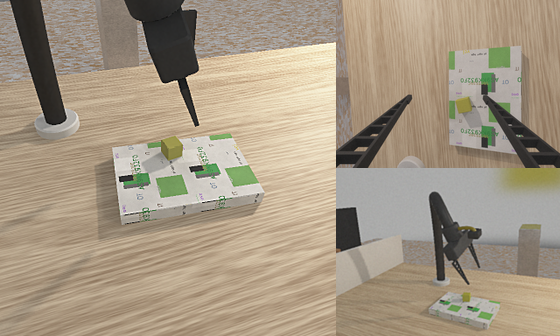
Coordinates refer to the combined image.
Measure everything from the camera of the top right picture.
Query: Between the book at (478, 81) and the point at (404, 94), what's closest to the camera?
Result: The book at (478, 81)
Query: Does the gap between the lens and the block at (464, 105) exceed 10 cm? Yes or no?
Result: Yes
